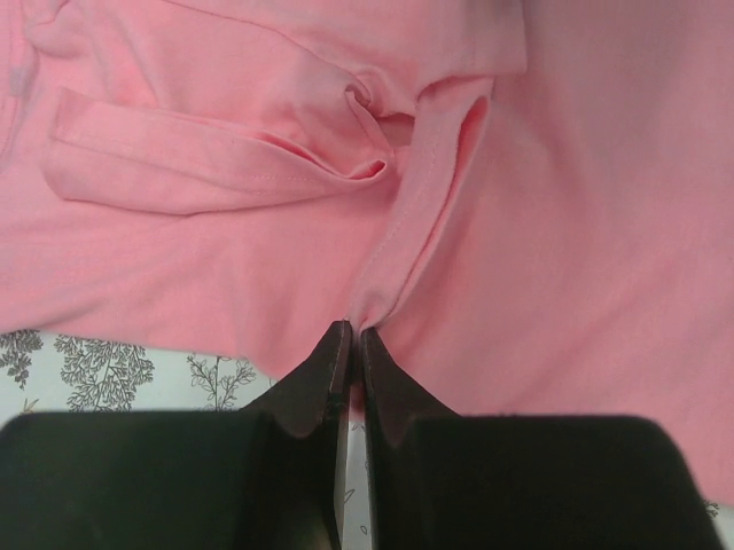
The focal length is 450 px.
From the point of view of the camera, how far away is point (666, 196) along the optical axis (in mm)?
165

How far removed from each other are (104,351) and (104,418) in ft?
0.708

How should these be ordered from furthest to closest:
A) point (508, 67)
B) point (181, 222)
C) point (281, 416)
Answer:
point (181, 222) > point (508, 67) > point (281, 416)

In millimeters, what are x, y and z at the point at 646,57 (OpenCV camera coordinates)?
(112, -86, 172)

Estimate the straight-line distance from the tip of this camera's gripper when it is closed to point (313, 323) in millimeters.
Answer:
47

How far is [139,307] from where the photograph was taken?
0.684 ft

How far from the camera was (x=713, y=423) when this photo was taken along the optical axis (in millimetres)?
156

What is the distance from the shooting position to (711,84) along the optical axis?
16.7 centimetres

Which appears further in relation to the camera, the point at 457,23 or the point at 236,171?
the point at 236,171

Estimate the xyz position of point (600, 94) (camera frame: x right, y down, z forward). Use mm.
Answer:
(94, -72, 173)

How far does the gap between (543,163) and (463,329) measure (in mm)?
71

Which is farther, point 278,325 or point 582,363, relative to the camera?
point 278,325

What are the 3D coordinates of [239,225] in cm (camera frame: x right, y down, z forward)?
(-5.3, -2.4, 20.0)

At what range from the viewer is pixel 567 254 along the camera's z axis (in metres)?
0.169

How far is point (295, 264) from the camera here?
7.68 inches

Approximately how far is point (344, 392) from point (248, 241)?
4.72 inches

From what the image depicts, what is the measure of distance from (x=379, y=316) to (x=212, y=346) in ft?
0.313

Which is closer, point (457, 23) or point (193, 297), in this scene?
point (457, 23)

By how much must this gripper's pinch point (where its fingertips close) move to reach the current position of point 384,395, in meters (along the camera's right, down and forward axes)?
(0.007, 0.004, -0.063)

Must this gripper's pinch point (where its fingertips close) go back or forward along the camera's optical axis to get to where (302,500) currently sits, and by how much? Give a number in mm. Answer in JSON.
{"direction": "back", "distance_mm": 98}

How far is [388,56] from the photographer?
0.186 meters

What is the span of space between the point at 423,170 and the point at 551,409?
100mm

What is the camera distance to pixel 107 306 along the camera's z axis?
21.1cm

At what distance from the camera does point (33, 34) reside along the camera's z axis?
24.5 centimetres

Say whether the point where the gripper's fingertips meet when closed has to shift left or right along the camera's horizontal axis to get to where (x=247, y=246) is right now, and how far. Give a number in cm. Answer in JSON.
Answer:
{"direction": "left", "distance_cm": 4.7}

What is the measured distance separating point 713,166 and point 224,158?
0.190 m

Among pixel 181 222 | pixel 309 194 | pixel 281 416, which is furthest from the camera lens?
pixel 181 222
